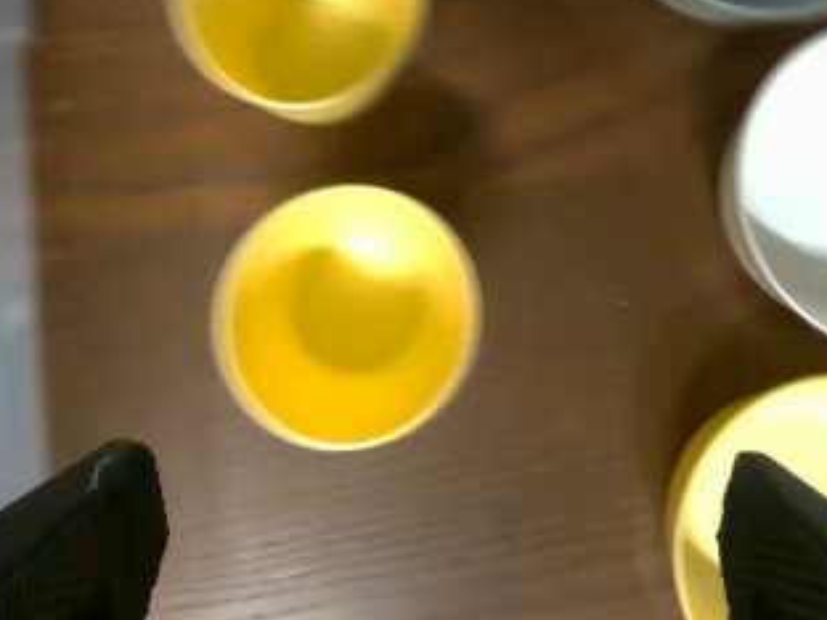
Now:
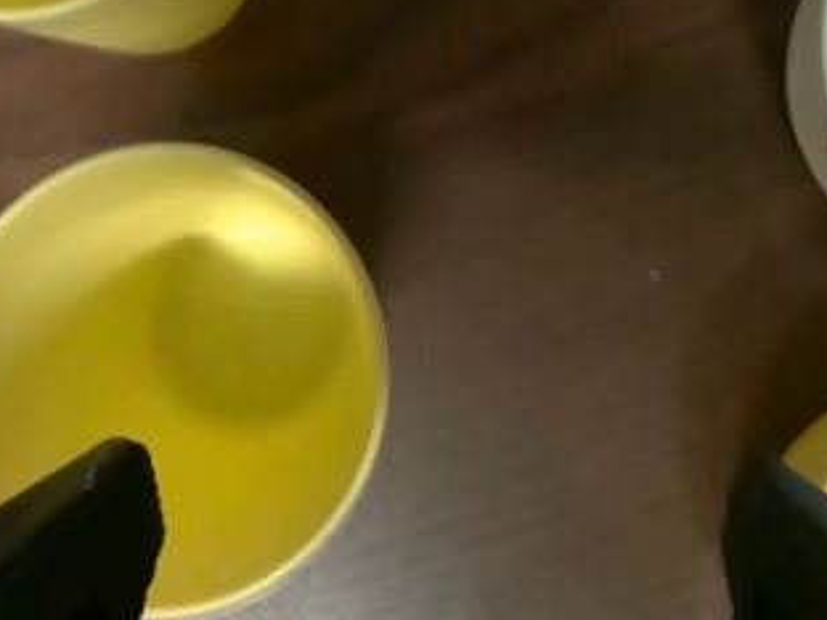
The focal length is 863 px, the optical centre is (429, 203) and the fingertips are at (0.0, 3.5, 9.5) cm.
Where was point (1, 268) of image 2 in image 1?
[257, 256]
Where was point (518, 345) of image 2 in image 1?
[530, 341]
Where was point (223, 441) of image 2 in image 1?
[336, 382]
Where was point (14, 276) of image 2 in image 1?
[260, 262]
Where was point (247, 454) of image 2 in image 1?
[352, 391]
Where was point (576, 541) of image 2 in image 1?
[554, 476]
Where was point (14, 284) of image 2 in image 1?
[258, 267]
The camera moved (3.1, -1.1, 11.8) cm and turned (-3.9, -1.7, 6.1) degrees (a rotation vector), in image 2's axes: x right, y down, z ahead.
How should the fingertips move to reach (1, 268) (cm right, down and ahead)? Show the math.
Same point in image 1: (257, 256)
Lens distortion: small
Without the rotation = (257, 256) rotated by (3.9, 1.7, -6.1) degrees = (287, 214)
Disparity in x = 287 - 1 = 286 px
Pixels from centre = 287 - 429 = -142 px
Depth = (focal length * move right - pixels from centre * move ahead) / disparity = (863 * 3.1 - (-142) * 11.8) / 286 = (2675.3 - (-1675.6)) / 286 = 4350.9 / 286 = 15.2 cm
Right of the camera = (x - centre x) * depth / focal length = (1 - 429) * 15.2 / 863 = -7.5 cm
Down from the camera = (y - centre y) * depth / focal length = (268 - 203) * 15.2 / 863 = 1.1 cm
Offset = (right, down, depth) - fingertips = (-7.5, 1.1, 15.2) - (0.0, 3.5, 9.5) = (-7.5, -2.4, 5.7) cm
If I closed now, would that point be between the fingertips? no
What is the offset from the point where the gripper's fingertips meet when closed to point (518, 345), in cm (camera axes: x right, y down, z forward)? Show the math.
Same point in image 1: (530, 341)
Lens distortion: small
Without the rotation = (530, 341) rotated by (3.9, 1.7, -6.1) degrees = (566, 269)
Disparity in y = 269 - 345 = -76 px
Pixels from centre = 269 - 203 = 66 px
Depth = (focal length * move down - pixels from centre * move ahead) / disparity = (863 * (-1.1) - 66 * 11.8) / (-76) = (-949.3 - 778.8) / (-76) = -1728.1 / (-76) = 22.7 cm
Right of the camera = (x - centre x) * depth / focal length = (518 - 429) * 22.7 / 863 = 2.3 cm
Down from the camera = (y - centre y) * depth / focal length = (345 - 203) * 22.7 / 863 = 3.7 cm
Offset = (right, down, depth) - fingertips = (2.3, 3.7, 22.7) - (0.0, 3.5, 9.5) = (2.3, 0.2, 13.2) cm
If I closed now, would that point be between the fingertips? no
